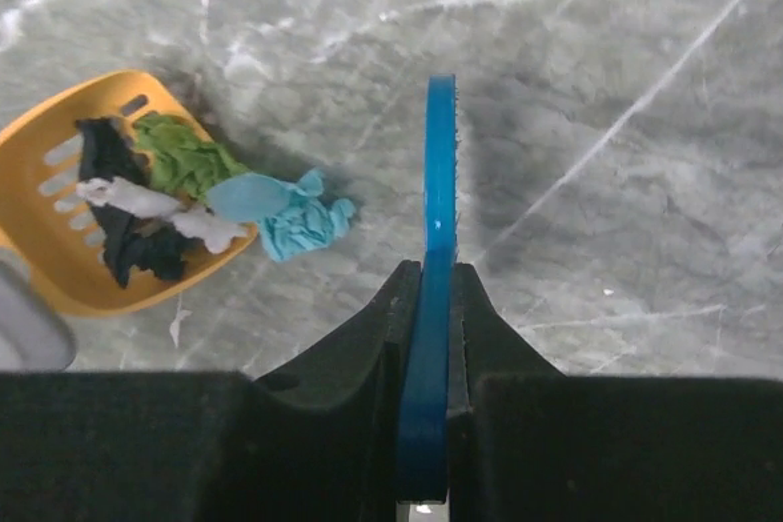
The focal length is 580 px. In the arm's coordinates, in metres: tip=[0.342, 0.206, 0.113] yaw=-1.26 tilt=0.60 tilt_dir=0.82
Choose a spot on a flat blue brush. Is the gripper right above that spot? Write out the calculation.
Flat blue brush: pixel (440, 176)
Going straight down, the gripper lands at: (524, 164)
Offset right in the image ≈ -0.001 m
Offset up in the image ≈ 0.024 m (measured parallel to the ground, though from here the point appears below the landing spot)
Image right, in the arm's axes = (cos(yaw), sin(yaw)) = (cos(-1.26), sin(-1.26)) = (0.306, -0.952)
Image up, in the arm's axes = (-sin(yaw), cos(yaw)) = (0.952, 0.306)
Move = offset right × image right + offset up × image up = -0.001 × (0.306, -0.952) + 0.024 × (0.952, 0.306) = (0.023, 0.008) m
Target = tip + move = (0.342, 0.206) + (0.023, 0.008) = (0.365, 0.214) m
Distance to move = √(0.023² + 0.008²) = 0.024 m
Lined up (within 0.02 m)? 0.024 ≥ 0.02, so no
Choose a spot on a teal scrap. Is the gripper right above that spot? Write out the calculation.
Teal scrap: pixel (284, 216)
Going straight down, the gripper lands at: (524, 164)
Offset right in the image ≈ -0.103 m
Offset up in the image ≈ -0.028 m
Image right, in the arm's axes = (cos(yaw), sin(yaw)) = (cos(-1.26), sin(-1.26)) = (0.306, -0.952)
Image up, in the arm's axes = (-sin(yaw), cos(yaw)) = (0.952, 0.306)
Move = offset right × image right + offset up × image up = -0.103 × (0.306, -0.952) + (-0.028) × (0.952, 0.306) = (-0.058, 0.089) m
Target = tip + move = (0.342, 0.206) + (-0.058, 0.089) = (0.284, 0.295) m
Distance to move = √((-0.058)² + 0.089²) = 0.106 m
Lined up (within 0.02 m)? 0.106 ≥ 0.02, so no
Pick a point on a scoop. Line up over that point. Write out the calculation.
Scoop: pixel (17, 229)
Going straight down, the gripper lands at: (524, 164)
Offset right in the image ≈ -0.233 m
Offset up in the image ≈ -0.039 m
Image right, in the arm's axes = (cos(yaw), sin(yaw)) = (cos(-1.26), sin(-1.26)) = (0.306, -0.952)
Image up, in the arm's axes = (-sin(yaw), cos(yaw)) = (0.952, 0.306)
Move = offset right × image right + offset up × image up = -0.233 × (0.306, -0.952) + (-0.039) × (0.952, 0.306) = (-0.108, 0.210) m
Target = tip + move = (0.342, 0.206) + (-0.108, 0.210) = (0.234, 0.416) m
Distance to move = √((-0.108)² + 0.210²) = 0.236 m
Already lined up (within 0.02 m)? 0.236 ≥ 0.02, so no
